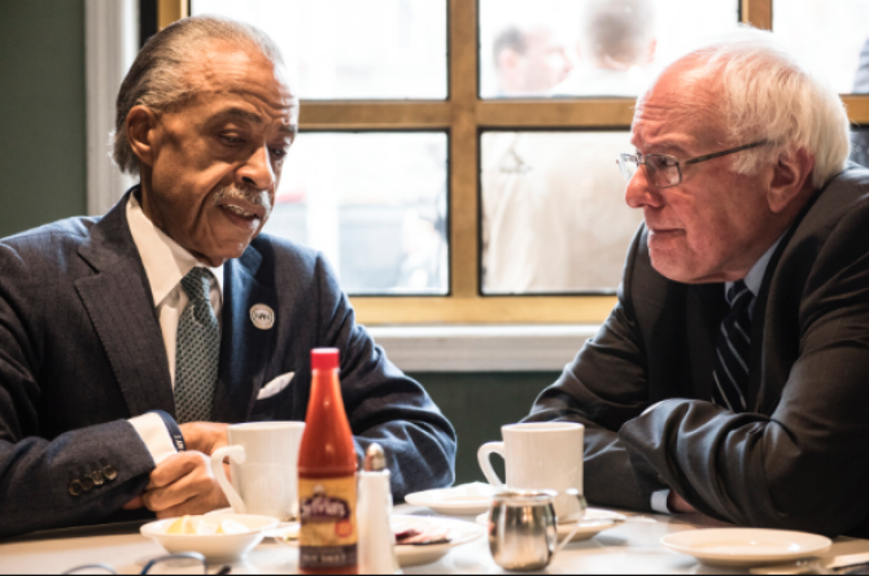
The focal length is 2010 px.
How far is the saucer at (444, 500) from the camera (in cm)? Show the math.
Edge pixels: (407, 502), (494, 488)
True span ≈ 9.2 cm
Span in pixels = √((494 − 407)² + (502 − 488)²) = 88 px
Distance from the camera = focal length × true span / span in pixels = 2010 × 9.2 / 88 = 210.1 cm
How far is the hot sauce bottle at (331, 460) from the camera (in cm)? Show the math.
Edge pixels: (328, 347), (326, 573)
True span ≈ 19.2 cm
Span in pixels = √((328 − 326)² + (573 − 347)²) = 226 px
Distance from the camera = focal length × true span / span in pixels = 2010 × 19.2 / 226 = 170.8 cm
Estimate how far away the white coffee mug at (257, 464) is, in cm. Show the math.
Edge pixels: (280, 421), (280, 520)
True span ≈ 9.7 cm
Span in pixels = 520 − 421 = 99 px
Distance from the camera = focal length × true span / span in pixels = 2010 × 9.7 / 99 = 196.9 cm
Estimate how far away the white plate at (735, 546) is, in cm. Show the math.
Edge pixels: (662, 544), (831, 544)
True span ≈ 15.6 cm
Span in pixels = 831 − 662 = 169 px
Distance from the camera = focal length × true span / span in pixels = 2010 × 15.6 / 169 = 185.5 cm
